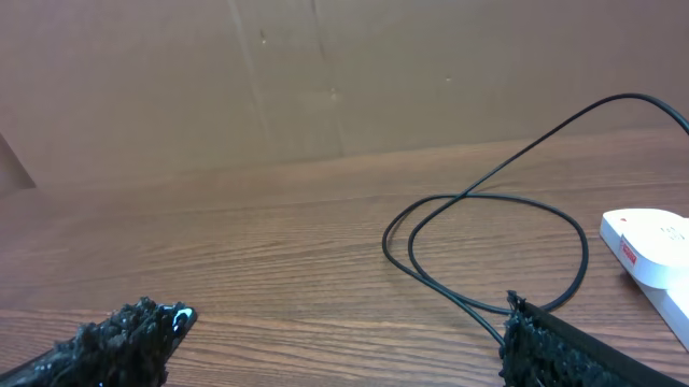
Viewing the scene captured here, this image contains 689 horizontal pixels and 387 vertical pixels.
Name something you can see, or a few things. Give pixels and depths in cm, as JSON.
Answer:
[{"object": "socket", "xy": [646, 237], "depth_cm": 26.5}]

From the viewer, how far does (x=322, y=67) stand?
1.926 ft

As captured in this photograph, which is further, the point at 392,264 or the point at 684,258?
the point at 392,264

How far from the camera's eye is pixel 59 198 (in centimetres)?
77.9

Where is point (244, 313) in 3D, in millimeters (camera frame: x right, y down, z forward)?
(-98, 124, 354)

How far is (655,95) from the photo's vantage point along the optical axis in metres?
0.501

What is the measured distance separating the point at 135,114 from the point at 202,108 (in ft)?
0.534

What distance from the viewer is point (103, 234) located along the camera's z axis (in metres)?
0.574

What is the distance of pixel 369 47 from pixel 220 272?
404 millimetres

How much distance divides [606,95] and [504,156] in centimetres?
17.2

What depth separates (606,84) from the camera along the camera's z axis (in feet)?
1.662

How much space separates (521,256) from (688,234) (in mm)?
123

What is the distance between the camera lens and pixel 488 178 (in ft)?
1.594

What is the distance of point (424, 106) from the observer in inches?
22.81

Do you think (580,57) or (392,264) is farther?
(580,57)

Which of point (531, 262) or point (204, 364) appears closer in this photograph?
point (204, 364)

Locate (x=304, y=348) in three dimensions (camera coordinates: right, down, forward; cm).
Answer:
(-3.3, 13.7, 30.3)

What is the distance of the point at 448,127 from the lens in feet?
1.924
